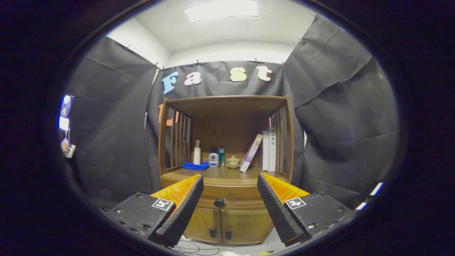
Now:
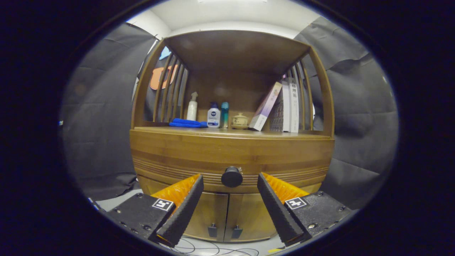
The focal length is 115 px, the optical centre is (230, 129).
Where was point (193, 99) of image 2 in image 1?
[197, 145]
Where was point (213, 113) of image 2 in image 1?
[213, 157]
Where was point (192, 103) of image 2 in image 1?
[197, 149]
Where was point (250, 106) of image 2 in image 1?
[241, 148]
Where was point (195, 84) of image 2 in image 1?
[197, 130]
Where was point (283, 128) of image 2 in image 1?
[263, 169]
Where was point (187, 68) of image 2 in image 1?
[189, 117]
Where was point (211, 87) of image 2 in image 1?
[210, 134]
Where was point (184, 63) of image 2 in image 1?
[186, 115]
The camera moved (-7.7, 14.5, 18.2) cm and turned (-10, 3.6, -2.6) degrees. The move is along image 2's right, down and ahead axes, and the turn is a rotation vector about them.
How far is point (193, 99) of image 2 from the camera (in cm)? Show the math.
Same point in image 1: (197, 145)
Lens distortion: too large to triangulate
Estimated depth ≈ 52.5 cm
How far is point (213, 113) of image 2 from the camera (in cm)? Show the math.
Same point in image 1: (213, 157)
Lens distortion: too large to triangulate
Estimated depth ≈ 51.2 cm
